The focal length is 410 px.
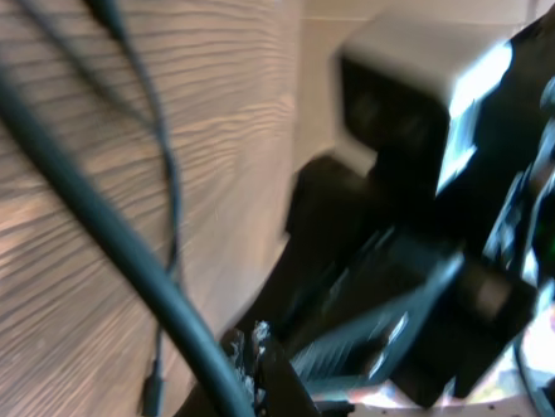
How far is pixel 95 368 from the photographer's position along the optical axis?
20.0 centimetres

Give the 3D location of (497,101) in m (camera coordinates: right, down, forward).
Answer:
(0.067, -0.033, 0.127)

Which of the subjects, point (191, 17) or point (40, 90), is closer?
point (40, 90)

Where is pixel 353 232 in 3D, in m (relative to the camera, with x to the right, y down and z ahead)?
(0.027, 0.009, 0.149)

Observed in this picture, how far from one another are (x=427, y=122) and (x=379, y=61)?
0.072ft

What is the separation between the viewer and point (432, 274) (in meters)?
0.135

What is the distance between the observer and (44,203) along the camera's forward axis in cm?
15.2

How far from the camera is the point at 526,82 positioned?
0.127m

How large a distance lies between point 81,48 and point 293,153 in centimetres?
81.9

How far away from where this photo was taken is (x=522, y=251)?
150mm

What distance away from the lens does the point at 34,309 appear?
15.2 cm

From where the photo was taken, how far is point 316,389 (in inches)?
5.38

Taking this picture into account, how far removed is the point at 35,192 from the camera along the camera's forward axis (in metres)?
0.146

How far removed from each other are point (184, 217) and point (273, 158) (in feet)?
1.311

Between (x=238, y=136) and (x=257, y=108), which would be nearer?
(x=238, y=136)

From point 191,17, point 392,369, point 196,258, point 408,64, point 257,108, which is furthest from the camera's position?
point 257,108

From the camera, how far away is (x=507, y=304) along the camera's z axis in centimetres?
14.2

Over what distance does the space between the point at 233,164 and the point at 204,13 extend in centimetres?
16.6

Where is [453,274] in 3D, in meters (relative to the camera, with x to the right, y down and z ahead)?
(0.061, 0.023, 0.145)

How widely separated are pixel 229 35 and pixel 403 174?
28.2 cm

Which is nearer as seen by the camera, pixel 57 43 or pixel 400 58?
pixel 400 58

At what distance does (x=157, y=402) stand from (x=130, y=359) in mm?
47

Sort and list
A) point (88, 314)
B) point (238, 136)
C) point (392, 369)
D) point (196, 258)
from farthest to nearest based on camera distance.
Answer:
point (238, 136)
point (196, 258)
point (88, 314)
point (392, 369)
